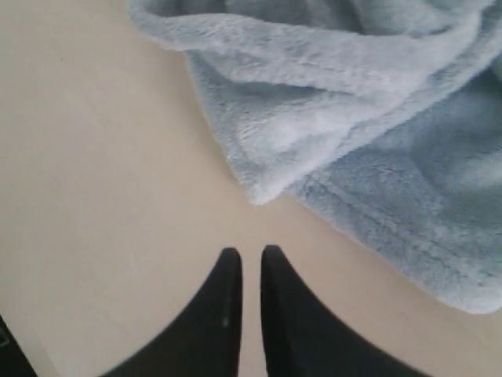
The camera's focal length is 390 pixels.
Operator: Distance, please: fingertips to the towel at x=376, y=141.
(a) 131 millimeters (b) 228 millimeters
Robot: (a)
